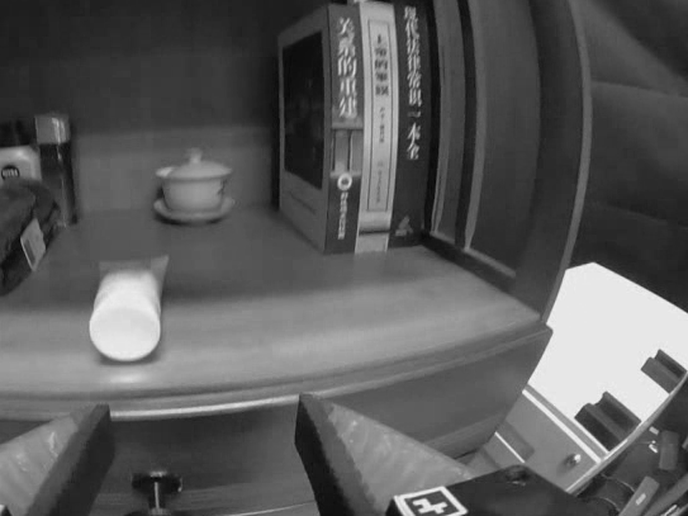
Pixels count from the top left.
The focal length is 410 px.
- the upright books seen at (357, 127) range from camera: 13.3 in
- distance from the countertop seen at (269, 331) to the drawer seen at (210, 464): 3.9 in
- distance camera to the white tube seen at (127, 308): 7.2 in
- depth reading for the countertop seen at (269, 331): 9.7 in
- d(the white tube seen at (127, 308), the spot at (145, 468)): 4.1 in
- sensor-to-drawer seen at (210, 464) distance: 7.6 in
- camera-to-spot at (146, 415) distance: 6.5 in
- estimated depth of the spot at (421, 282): 13.3 in
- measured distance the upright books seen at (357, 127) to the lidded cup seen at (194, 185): 7.4 in
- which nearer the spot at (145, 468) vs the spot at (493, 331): the spot at (145, 468)
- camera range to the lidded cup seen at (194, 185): 16.1 in
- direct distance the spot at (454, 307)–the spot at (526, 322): 2.3 in
